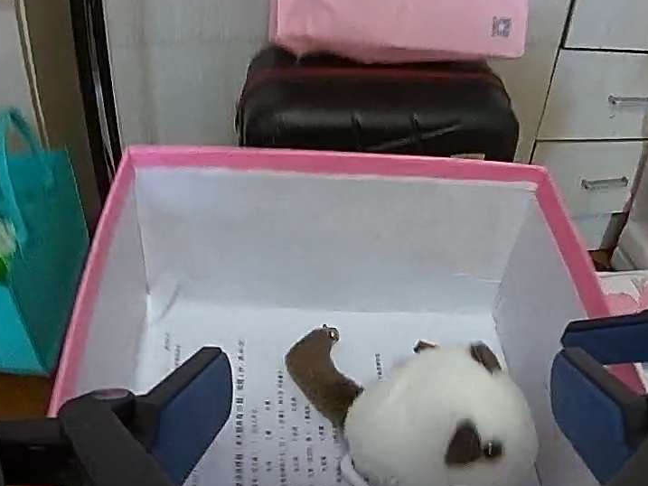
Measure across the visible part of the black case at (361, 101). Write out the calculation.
True size ≈ 34.7 cm
Edges: (241, 95), (512, 110)
Apparent size = √((512 - 241)² + (110 - 95)²) = 271 px
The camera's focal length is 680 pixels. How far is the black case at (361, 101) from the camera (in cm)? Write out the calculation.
Distance = focal length × true size / apparent size = 680 × 34.7 / 271 = 87.1 cm
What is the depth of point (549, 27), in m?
1.029
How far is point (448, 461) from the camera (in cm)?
25.1
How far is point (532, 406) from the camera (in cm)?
31.9
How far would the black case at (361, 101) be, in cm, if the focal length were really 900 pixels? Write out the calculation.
Distance = focal length × true size / apparent size = 900 × 34.7 / 271 = 115.2 cm
